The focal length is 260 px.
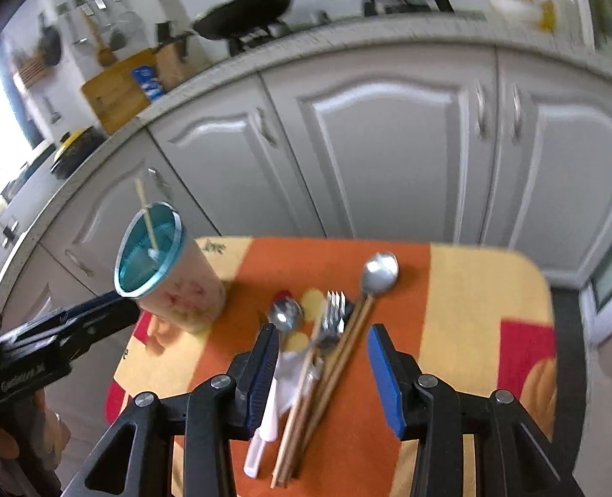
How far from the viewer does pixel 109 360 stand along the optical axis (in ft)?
1.892

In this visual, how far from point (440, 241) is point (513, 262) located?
41.4cm

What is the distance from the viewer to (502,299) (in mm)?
220

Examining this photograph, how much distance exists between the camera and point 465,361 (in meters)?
0.198

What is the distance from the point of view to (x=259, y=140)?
0.586 meters

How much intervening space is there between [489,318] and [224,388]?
25.8 centimetres

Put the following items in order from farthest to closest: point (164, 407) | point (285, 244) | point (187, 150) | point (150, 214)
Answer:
point (187, 150) > point (285, 244) > point (150, 214) > point (164, 407)

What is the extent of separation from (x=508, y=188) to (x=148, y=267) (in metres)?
0.673

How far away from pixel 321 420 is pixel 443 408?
0.626ft

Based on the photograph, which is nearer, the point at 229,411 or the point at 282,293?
the point at 229,411

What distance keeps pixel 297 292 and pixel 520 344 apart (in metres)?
0.262

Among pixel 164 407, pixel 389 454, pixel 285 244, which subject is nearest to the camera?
pixel 164 407

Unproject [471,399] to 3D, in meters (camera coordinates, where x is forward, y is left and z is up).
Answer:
(0.062, -0.053, -0.049)

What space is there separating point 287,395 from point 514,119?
21.78 inches

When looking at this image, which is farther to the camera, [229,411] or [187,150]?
[187,150]

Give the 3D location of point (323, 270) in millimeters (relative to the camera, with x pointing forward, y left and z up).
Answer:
(327, -22, -27)

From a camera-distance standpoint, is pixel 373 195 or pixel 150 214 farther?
pixel 373 195

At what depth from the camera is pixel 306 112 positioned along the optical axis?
0.492 m

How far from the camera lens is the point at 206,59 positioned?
0.922m

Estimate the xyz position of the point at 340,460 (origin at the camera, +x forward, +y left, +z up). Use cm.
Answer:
(17.6, -2.8, -18.7)

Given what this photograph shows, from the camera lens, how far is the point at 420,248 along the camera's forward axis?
11.82 inches

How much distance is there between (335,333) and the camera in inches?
10.31

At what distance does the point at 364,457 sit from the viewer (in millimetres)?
172
